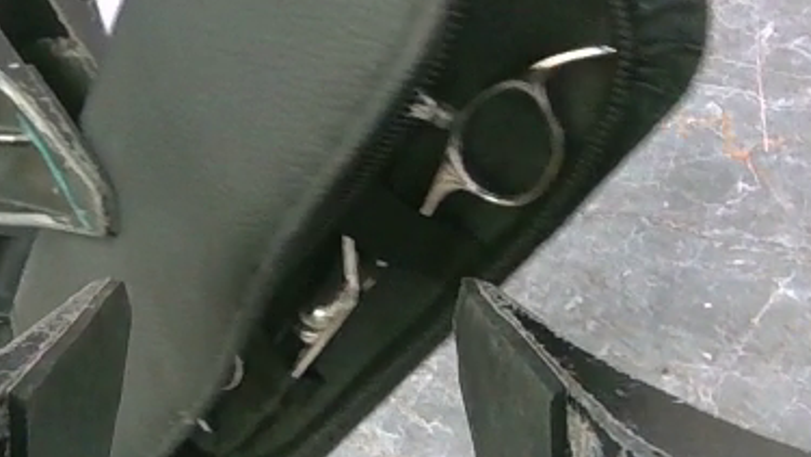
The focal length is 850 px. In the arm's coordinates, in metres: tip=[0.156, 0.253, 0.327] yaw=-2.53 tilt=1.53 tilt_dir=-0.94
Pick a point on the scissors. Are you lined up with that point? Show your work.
Scissors: at (453, 176)
Spot straight below the gripper: (292, 302)
Offset right in the picture ≈ 0.027 m
Offset up in the picture ≈ 0.028 m
Picture right, in the arm's axes = (cos(yaw), sin(yaw)) = (cos(-2.53), sin(-2.53)) = (-0.819, -0.574)
Picture up, in the arm's axes = (-sin(yaw), cos(yaw)) = (0.574, -0.819)
Move = offset right × picture right + offset up × picture up = 0.027 × (-0.819, -0.574) + 0.028 × (0.574, -0.819) = (-0.006, -0.038) m
Target = tip + move = (0.156, 0.253) + (-0.006, -0.038) = (0.150, 0.215) m
Length of the move = √((-0.006)² + (-0.038)²) = 0.038 m
Lined up (within 0.02 m)? 0.038 ≥ 0.02, so no
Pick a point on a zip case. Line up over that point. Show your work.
Zip case: at (405, 24)
Spot straight below the gripper: (292, 302)
Offset right in the picture ≈ 0.041 m
Offset up in the picture ≈ 0.013 m
Picture right, in the arm's axes = (cos(yaw), sin(yaw)) = (cos(-2.53), sin(-2.53)) = (-0.819, -0.574)
Picture up, in the arm's axes = (-sin(yaw), cos(yaw)) = (0.574, -0.819)
Move = offset right × picture right + offset up × picture up = 0.041 × (-0.819, -0.574) + 0.013 × (0.574, -0.819) = (-0.026, -0.034) m
Target = tip + move = (0.156, 0.253) + (-0.026, -0.034) = (0.130, 0.219) m
Length of the move = √((-0.026)² + (-0.034)²) = 0.043 m
Lined up before the move (within 0.02 m)? 0.043 ≥ 0.02, so no
